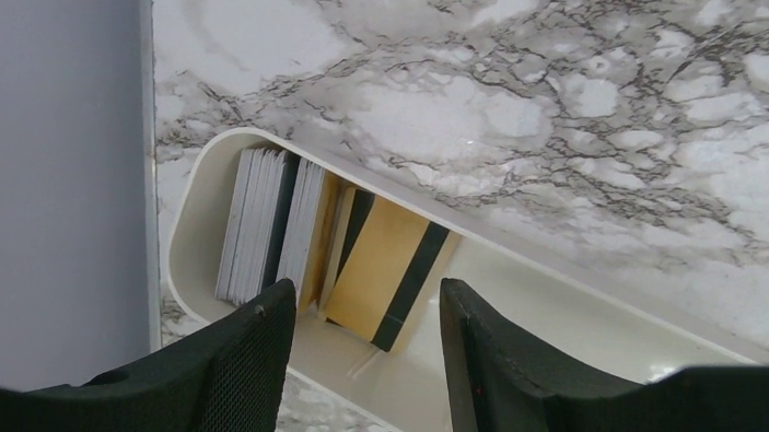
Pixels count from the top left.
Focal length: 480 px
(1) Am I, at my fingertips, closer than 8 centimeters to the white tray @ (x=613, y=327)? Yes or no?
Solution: No.
